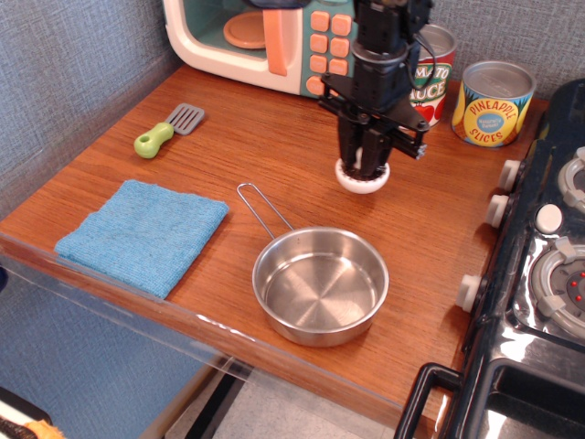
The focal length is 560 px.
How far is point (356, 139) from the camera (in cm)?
46.2
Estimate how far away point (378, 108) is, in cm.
41.4
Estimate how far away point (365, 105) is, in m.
0.420
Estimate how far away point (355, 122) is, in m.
0.445
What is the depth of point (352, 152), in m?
0.467
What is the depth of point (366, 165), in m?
0.451
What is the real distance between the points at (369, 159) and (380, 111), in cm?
4.3
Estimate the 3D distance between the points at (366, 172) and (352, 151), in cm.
2.4
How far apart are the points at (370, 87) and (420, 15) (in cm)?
5.9
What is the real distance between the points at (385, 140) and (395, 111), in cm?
2.4
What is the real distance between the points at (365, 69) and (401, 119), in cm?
4.5
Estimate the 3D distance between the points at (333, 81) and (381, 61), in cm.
6.8
